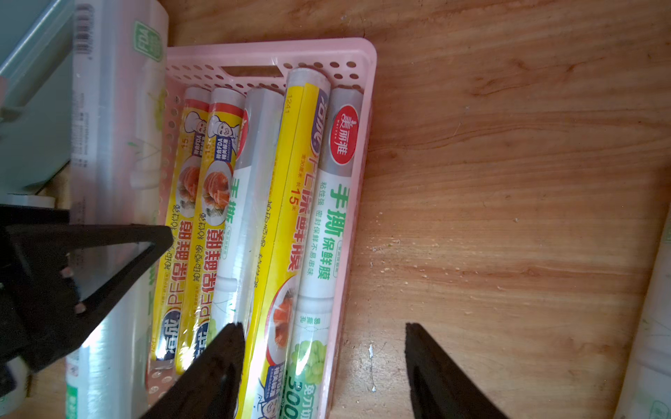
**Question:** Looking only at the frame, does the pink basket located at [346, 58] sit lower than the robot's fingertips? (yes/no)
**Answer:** No.

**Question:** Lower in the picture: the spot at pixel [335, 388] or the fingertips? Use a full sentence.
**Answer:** In the picture, the spot at pixel [335, 388] appears lower than the fingertips.

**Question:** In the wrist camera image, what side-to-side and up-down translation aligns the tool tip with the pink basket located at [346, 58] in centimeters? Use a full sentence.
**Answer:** The sideways and vertical offset from the gripper's axis to the pink basket is 1.2cm right and 10.2cm up.

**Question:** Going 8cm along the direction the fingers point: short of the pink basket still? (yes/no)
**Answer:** Yes.

